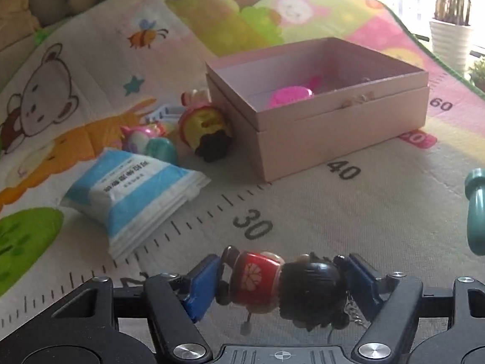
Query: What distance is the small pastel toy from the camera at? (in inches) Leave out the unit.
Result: 11.1
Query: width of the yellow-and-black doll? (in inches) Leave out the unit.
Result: 2.4
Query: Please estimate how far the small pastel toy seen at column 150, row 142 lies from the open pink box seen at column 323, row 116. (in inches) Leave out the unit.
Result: 6.5
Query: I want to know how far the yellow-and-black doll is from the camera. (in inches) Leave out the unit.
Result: 11.5
